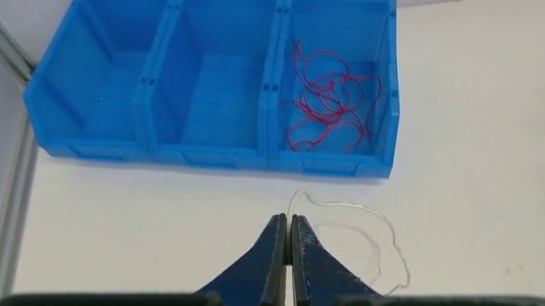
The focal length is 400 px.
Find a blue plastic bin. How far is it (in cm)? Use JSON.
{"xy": [151, 74], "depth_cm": 48.9}
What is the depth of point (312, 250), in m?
0.106
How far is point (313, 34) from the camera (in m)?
0.597
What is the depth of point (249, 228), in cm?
50.6
